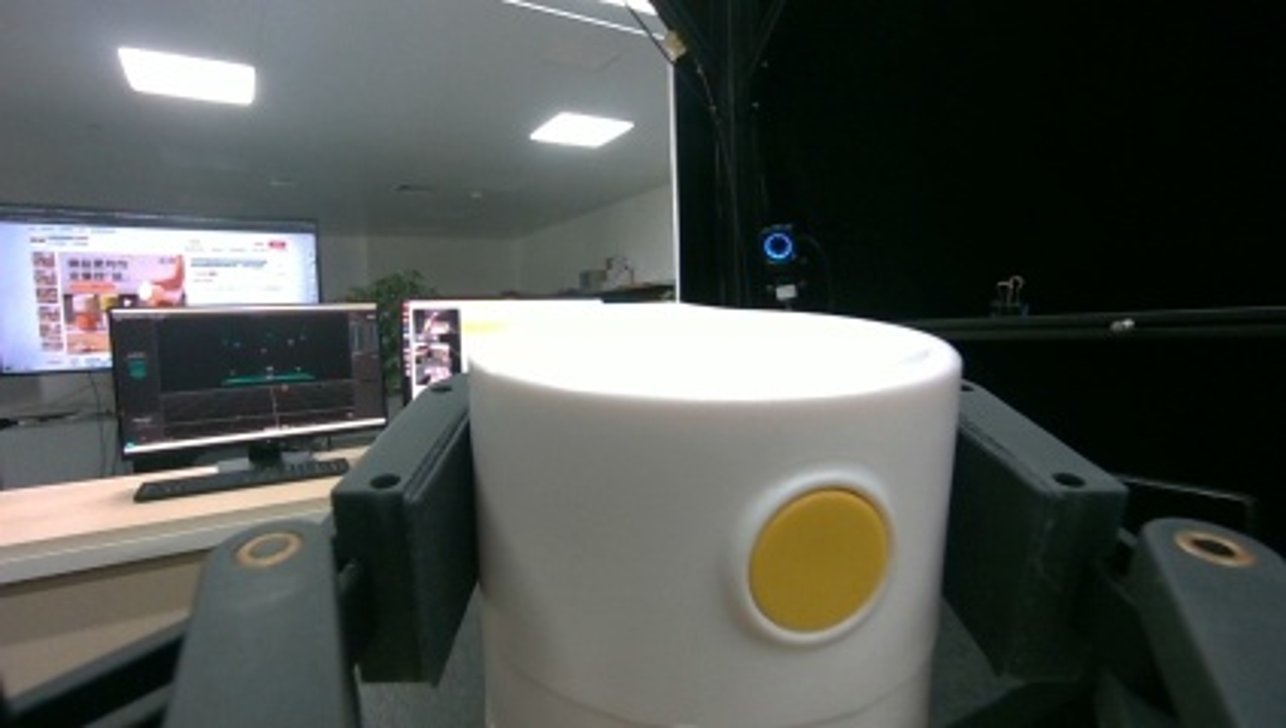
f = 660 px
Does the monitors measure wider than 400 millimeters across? No
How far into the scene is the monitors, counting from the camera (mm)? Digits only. 1588
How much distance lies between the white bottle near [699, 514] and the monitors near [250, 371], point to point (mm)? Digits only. 1799
